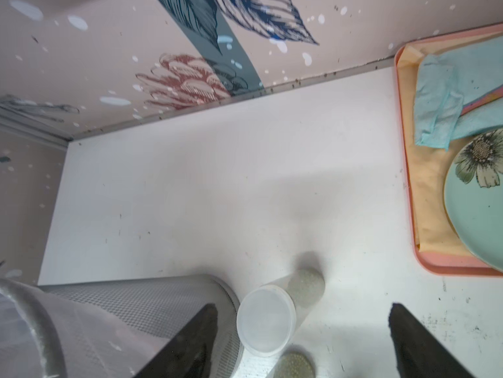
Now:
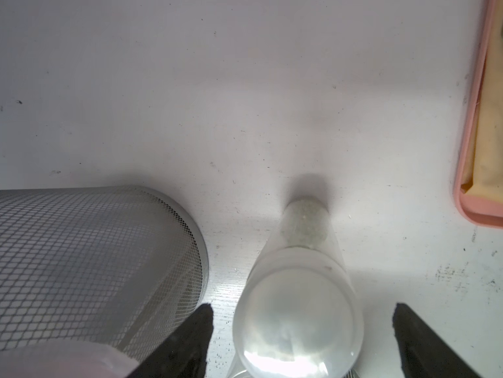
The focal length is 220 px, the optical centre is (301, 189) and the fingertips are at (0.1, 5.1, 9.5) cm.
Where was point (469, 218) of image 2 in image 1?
[431, 271]
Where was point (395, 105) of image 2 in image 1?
[356, 196]
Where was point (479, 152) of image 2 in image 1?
[418, 219]
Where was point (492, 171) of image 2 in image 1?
[434, 231]
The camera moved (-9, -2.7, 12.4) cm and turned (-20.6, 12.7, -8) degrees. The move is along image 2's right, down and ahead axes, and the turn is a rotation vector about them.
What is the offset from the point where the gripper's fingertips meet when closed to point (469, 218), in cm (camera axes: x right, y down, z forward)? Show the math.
Match in image 1: (431, 271)
Lens distortion: small
With the camera's turn undone = (431, 271) rotated by (20.6, -12.7, 8) degrees = (360, 196)
Disparity in x = 360 − 469 = -109 px
Pixels from centre = 360 − 301 = 59 px
Depth = (focal length × move right − pixels from centre × move ahead) / disparity = (220 × (-9) − 59 × 12.4) / (-109) = (-1980 − 731.6) / (-109) = -2711.6 / (-109) = 24.9 cm
Right of the camera ≈ 19.1 cm
Down from the camera ≈ 3.1 cm
Offset = (right, down, depth) − fingertips = (19.1, 3.1, 24.9) − (0.1, 5.1, 9.5) = (19.0, -2.0, 15.4) cm
Would the fingertips close on that exact spot? no
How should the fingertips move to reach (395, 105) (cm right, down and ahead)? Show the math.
Match in image 1: (356, 196)
Lens distortion: small
With the camera's turn undone = (356, 196) rotated by (20.6, -12.7, 8) degrees = (311, 120)
Disparity in x = 311 − 395 = -84 px
Pixels from centre = 311 − 301 = 10 px
Depth = (focal length × move right − pixels from centre × move ahead) / disparity = (220 × (-9) − 10 × 12.4) / (-84) = (-1980 − 124) / (-84) = -2104 / (-84) = 25.0 cm
Right of the camera ≈ 10.7 cm
Down from the camera ≈ -8.8 cm
Offset = (right, down, depth) − fingertips = (10.7, -8.8, 25.0) − (0.1, 5.1, 9.5) = (10.6, -13.9, 15.5) cm
Would the fingertips close on that exact spot? no
